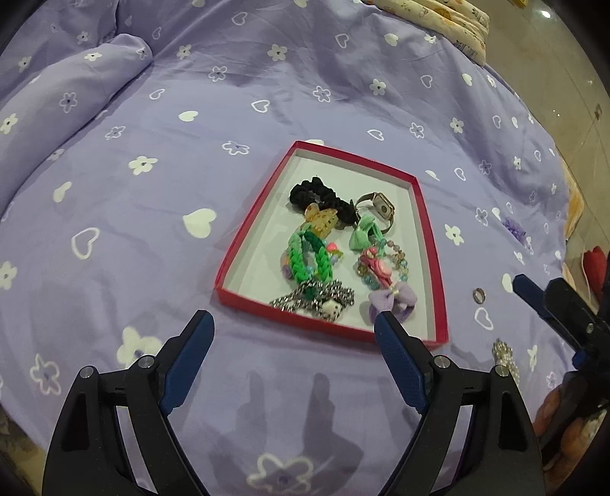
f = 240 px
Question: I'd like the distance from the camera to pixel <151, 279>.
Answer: It's about 18 centimeters away.

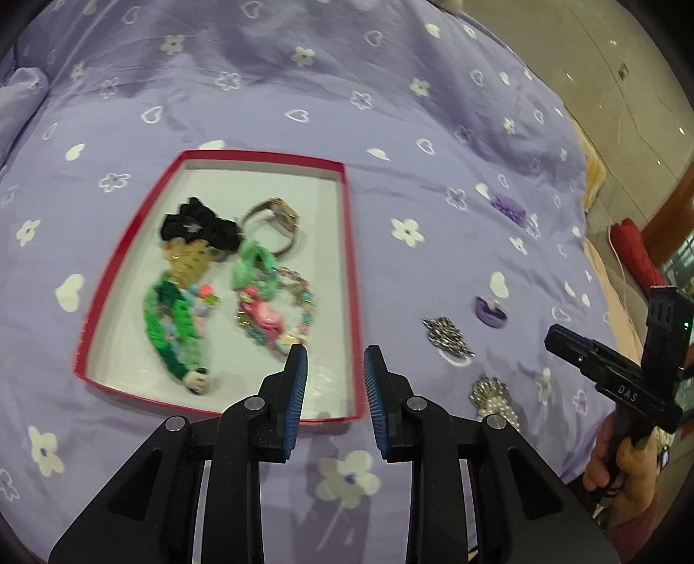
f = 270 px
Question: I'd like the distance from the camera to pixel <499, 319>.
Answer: It's about 27 centimeters away.

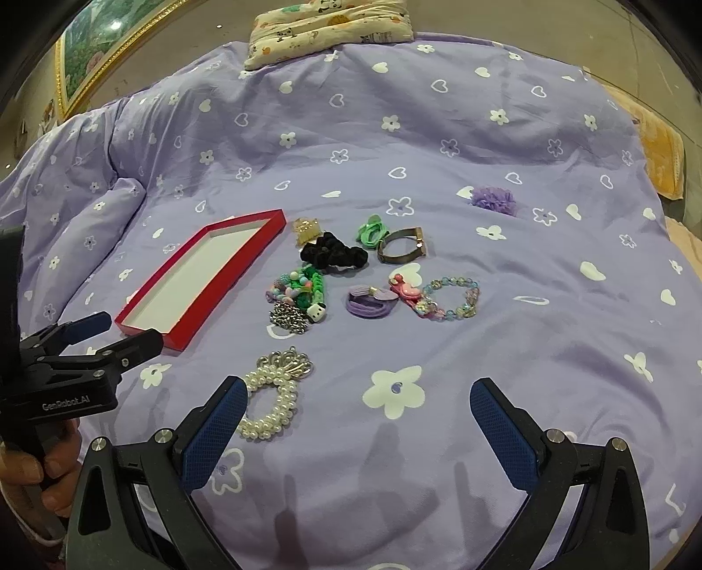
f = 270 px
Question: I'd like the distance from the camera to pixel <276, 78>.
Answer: It's about 48 centimeters away.

